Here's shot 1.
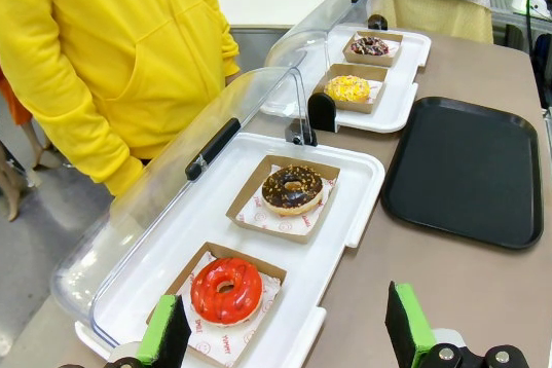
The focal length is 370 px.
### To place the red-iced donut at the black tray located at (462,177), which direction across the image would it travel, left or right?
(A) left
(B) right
B

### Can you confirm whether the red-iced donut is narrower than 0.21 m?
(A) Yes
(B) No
A

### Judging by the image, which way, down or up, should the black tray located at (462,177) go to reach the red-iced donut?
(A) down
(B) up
A

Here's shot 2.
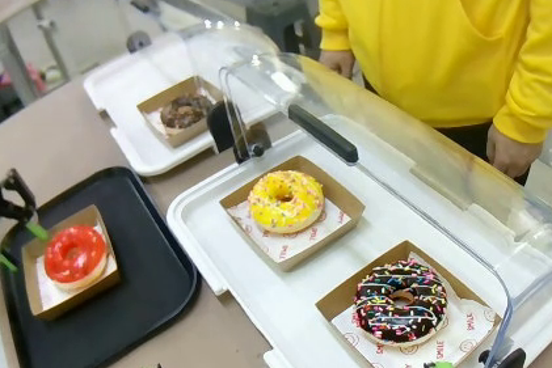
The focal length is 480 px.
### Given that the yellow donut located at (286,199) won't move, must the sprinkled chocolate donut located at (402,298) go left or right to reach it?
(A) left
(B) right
A

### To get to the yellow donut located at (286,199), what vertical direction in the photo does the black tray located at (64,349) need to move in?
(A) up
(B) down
A

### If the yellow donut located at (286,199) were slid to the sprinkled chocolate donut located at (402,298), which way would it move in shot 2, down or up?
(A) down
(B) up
A

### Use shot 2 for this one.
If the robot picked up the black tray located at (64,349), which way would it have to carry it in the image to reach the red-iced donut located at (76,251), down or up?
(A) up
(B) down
A

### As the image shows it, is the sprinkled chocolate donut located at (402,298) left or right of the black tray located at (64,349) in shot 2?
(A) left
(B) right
B

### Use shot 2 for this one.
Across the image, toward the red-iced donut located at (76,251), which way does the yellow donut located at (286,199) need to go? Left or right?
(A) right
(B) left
B

